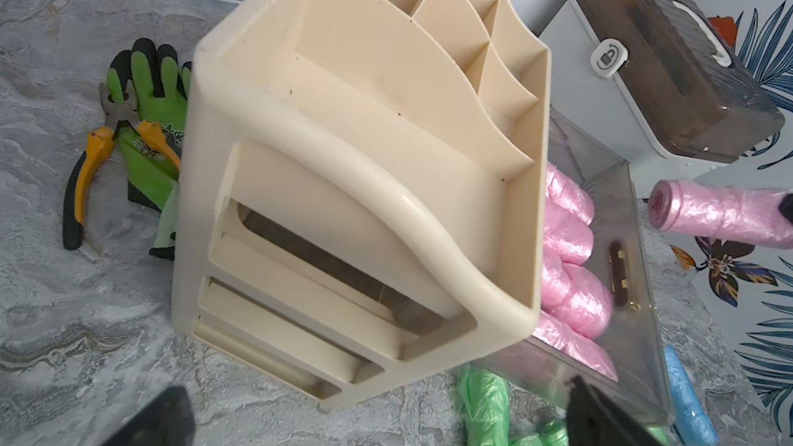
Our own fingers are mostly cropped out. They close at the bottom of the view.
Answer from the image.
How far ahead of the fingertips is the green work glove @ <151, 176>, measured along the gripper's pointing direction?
Estimated 10.6 in.

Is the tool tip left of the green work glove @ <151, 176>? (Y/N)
N

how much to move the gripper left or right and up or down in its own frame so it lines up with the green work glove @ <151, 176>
Shift 8.2 in left and 3.1 in down.

